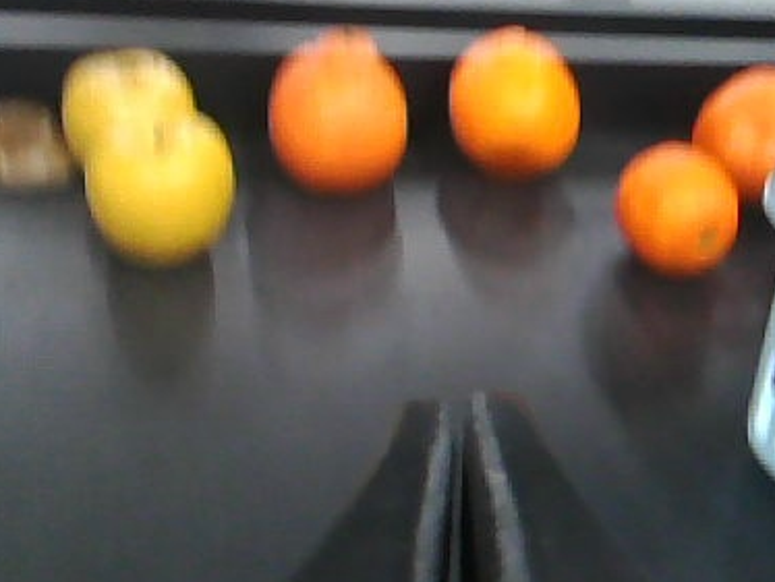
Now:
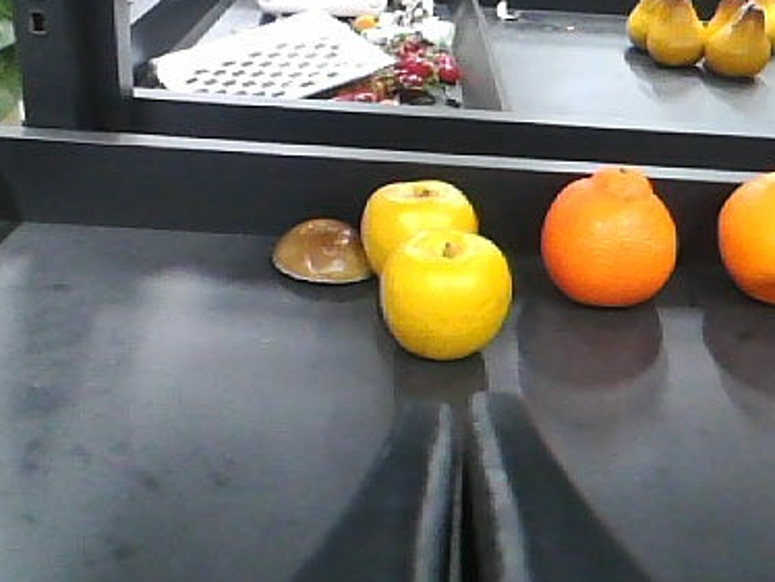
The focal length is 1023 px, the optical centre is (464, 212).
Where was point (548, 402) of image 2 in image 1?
[280, 298]
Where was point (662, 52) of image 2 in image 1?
out of view
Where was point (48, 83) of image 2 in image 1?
out of view
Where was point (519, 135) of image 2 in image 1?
[240, 2]
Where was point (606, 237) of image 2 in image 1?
[335, 117]
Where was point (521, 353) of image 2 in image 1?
[250, 246]
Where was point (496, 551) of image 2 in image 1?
on the gripper
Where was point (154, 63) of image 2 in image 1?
out of view
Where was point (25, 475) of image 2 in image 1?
out of view
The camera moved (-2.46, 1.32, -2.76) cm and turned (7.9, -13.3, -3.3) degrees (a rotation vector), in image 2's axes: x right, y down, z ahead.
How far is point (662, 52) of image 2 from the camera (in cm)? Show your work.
In image 1: out of view, so can't triangulate
Estimated depth ≈ 129.2 cm
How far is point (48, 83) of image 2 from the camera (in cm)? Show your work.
In image 1: out of view, so can't triangulate
Estimated depth ≈ 78.2 cm
